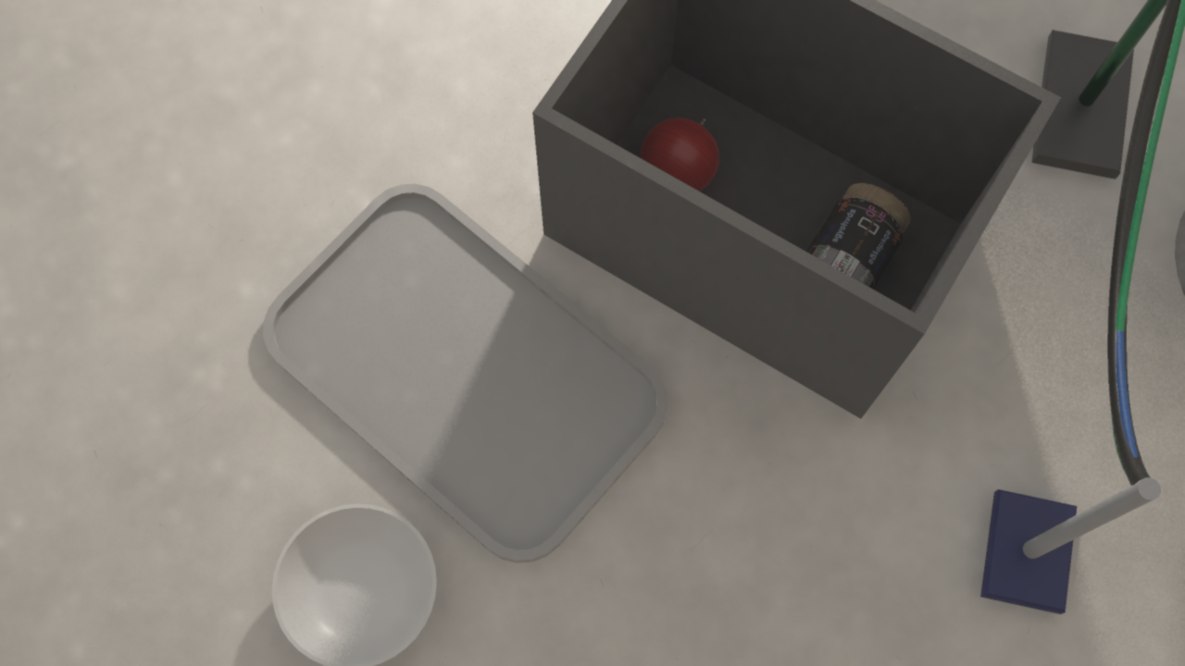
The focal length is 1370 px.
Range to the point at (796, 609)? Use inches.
Roughly 41.1 in.
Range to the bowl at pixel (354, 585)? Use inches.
Roughly 41.1 in.
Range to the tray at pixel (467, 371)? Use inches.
Roughly 43.3 in.
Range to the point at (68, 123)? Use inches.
Roughly 46.1 in.
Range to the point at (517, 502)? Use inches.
Roughly 42.0 in.
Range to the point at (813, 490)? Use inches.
Roughly 42.2 in.
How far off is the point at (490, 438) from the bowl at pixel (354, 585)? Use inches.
I'd say 6.0 in.
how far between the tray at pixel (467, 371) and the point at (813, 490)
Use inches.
~11.4 in
